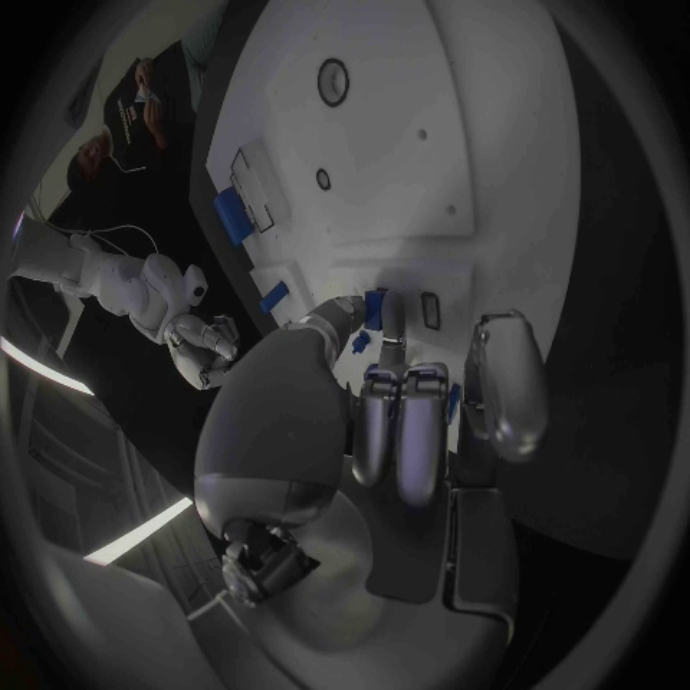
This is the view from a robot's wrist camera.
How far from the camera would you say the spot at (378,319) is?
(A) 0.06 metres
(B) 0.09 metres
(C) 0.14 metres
C
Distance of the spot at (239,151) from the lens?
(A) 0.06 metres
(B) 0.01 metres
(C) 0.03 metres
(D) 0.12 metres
D
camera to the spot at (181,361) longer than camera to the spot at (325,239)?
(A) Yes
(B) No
A
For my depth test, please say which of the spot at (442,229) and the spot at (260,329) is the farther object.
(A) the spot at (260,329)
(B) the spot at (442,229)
A
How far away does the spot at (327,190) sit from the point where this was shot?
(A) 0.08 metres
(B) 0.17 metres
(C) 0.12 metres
C
